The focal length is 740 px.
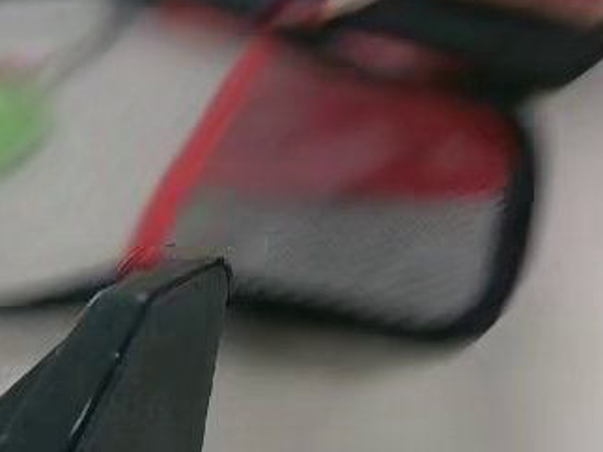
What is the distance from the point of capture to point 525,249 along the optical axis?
0.22 metres

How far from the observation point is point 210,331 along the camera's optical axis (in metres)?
0.10

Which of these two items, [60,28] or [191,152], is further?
[60,28]

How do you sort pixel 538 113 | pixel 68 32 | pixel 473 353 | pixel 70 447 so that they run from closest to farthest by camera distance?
pixel 70 447, pixel 473 353, pixel 538 113, pixel 68 32

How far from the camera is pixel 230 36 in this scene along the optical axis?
30.9 cm

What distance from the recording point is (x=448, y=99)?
0.843 ft

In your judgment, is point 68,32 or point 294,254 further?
point 68,32

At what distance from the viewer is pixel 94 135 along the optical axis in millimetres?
280

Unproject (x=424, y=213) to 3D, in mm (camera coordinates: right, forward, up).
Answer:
(38, 228, 4)

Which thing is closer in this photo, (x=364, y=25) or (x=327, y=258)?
(x=327, y=258)

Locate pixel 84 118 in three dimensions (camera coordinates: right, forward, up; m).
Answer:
(-0.080, 0.287, 0.040)

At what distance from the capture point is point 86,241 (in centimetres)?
24.5

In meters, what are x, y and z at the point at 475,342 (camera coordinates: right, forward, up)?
(0.047, 0.198, -0.032)

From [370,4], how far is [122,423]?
0.853 ft

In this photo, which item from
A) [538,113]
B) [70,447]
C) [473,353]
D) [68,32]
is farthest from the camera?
[68,32]

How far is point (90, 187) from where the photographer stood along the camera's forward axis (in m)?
0.26

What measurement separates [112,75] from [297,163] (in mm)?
98

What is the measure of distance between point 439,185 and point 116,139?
0.12m

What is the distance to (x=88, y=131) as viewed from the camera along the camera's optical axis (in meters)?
0.28

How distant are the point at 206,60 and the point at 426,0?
0.09 meters

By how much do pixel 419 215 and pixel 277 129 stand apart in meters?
0.06

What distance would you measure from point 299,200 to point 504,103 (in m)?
0.08

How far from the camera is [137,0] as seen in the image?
1.082ft
